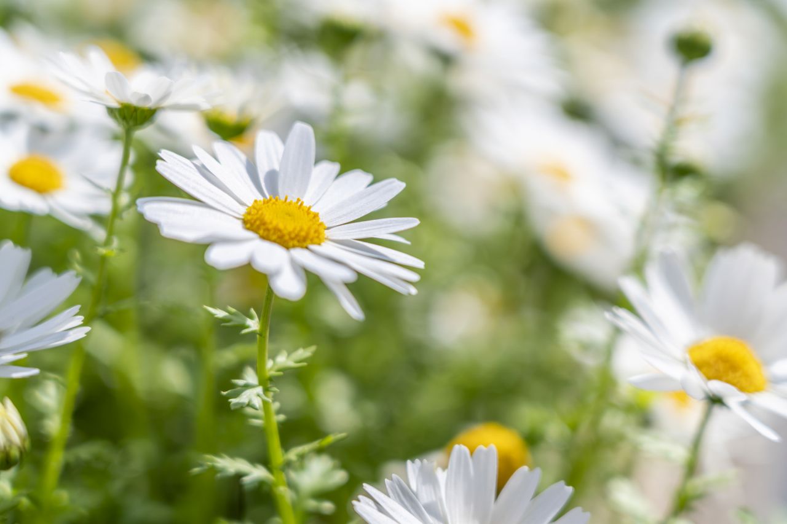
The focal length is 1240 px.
### gripper aperture needed for the yellow pollen disc located at 500,442?
around 1.3cm

